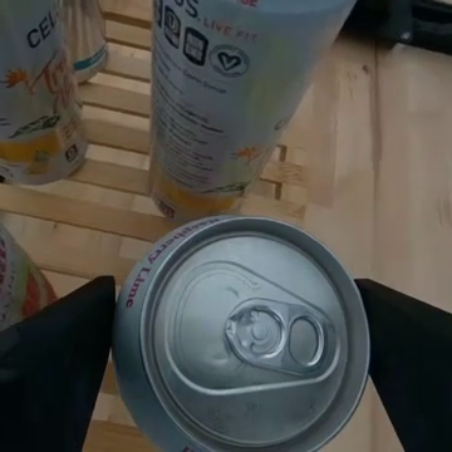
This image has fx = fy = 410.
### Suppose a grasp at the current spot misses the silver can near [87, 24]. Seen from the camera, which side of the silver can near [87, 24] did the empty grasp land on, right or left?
Right.

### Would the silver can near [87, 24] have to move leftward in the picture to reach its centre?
No.

